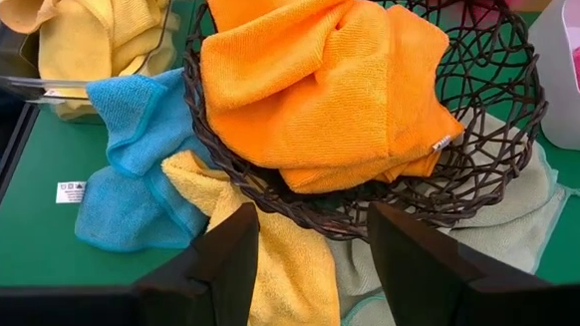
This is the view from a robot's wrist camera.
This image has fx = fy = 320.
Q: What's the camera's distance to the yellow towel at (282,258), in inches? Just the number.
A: 11.4
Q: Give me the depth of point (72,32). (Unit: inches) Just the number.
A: 12.3
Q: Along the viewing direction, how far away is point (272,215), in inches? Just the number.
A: 11.1
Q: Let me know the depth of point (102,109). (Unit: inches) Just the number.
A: 10.0
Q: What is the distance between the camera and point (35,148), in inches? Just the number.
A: 14.0
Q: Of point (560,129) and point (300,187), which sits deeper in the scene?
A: point (560,129)
